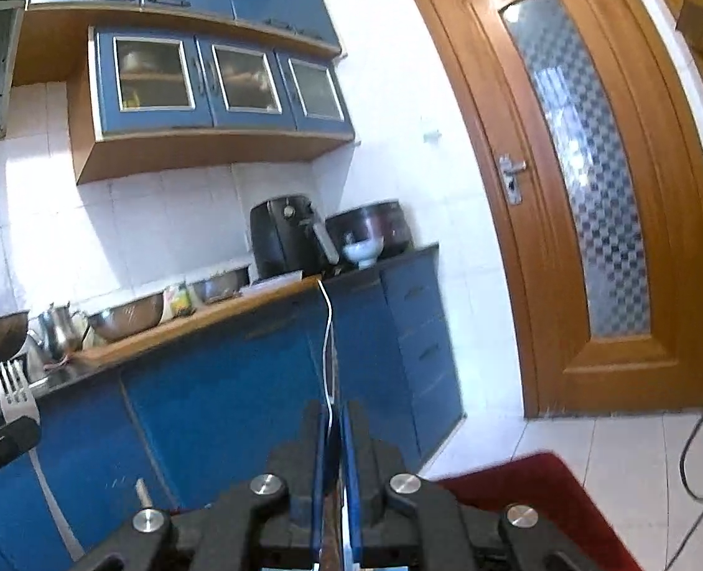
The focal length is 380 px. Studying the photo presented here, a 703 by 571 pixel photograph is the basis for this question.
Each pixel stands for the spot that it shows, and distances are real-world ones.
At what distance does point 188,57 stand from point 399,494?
52.64 inches

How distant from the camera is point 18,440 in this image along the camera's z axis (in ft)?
0.435

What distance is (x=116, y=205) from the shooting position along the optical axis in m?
1.084

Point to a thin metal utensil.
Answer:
(327,343)

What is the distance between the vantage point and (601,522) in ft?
0.859

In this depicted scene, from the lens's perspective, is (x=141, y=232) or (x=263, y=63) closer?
(x=141, y=232)

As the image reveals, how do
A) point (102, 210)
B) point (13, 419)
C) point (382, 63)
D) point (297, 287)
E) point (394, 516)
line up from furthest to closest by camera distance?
point (382, 63), point (102, 210), point (297, 287), point (13, 419), point (394, 516)

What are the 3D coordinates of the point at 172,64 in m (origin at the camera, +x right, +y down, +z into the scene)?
(-0.548, -0.711, 0.962)

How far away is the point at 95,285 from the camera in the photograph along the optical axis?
3.273 feet

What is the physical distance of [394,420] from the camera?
1.216 meters

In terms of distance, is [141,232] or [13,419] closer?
[13,419]

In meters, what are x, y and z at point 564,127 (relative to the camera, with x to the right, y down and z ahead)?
(0.767, -0.579, 1.132)

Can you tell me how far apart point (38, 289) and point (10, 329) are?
1.210ft

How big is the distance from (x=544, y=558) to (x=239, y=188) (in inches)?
62.85

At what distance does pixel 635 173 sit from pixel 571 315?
59.0 cm

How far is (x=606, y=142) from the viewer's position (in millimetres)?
1054

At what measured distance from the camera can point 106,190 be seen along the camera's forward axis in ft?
3.465

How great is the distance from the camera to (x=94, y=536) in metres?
0.464
